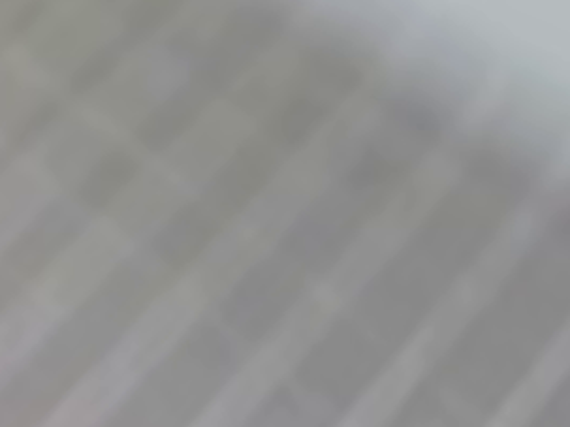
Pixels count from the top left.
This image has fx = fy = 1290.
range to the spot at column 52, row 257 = 59.6 centimeters.
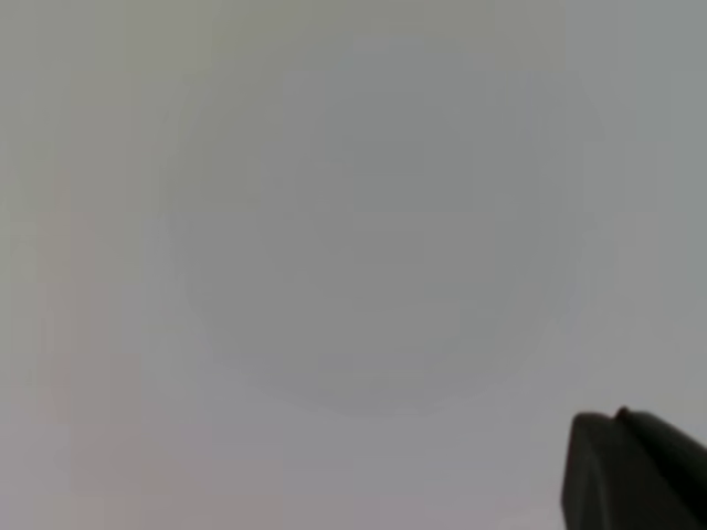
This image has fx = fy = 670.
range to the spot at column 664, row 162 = 30.7 centimeters.
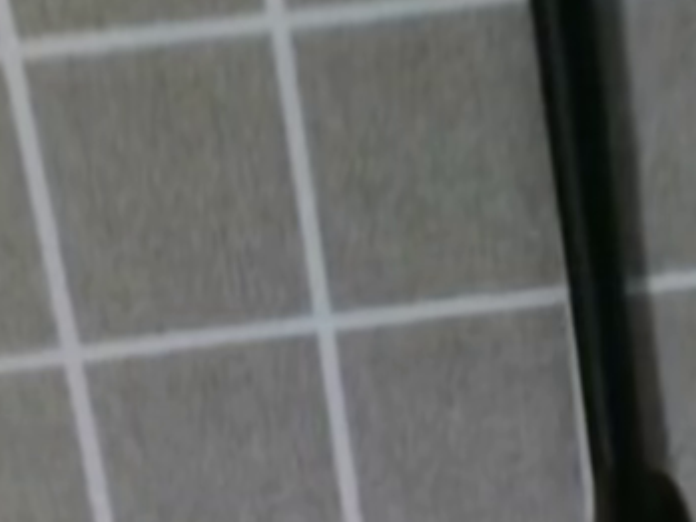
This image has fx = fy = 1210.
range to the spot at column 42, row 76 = 19.5 centimeters.
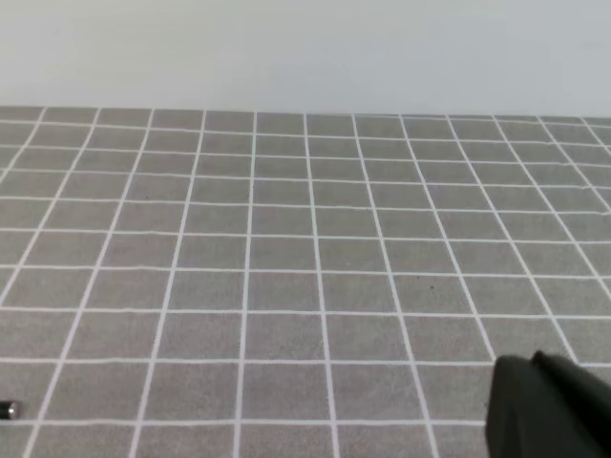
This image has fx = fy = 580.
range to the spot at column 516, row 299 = 38.6 centimeters.
